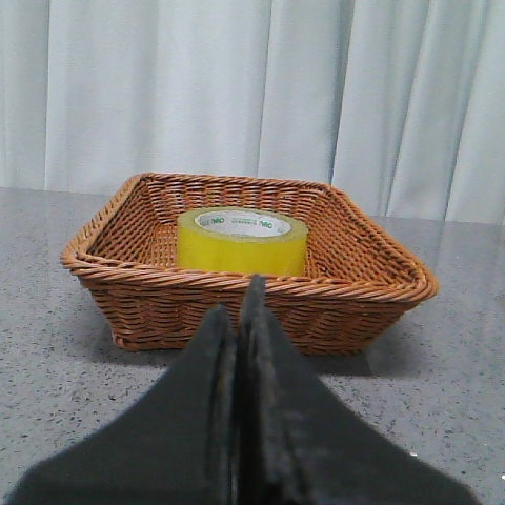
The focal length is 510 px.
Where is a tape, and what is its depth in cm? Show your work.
Pixel: (220, 239)
Opposite edges: (178, 236), (305, 244)
Size in pixels = sqrt((305 - 178)^2 + (244 - 236)^2) = 127 px
Physical size: about 10.3 cm
Distance = focal length * physical size / size in pixels = 510 * 10.3 / 127 = 41.4 cm
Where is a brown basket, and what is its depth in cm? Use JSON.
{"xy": [153, 291], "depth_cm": 30.7}
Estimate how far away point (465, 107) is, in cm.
79.1
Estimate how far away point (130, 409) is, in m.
0.071
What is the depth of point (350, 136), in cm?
77.1
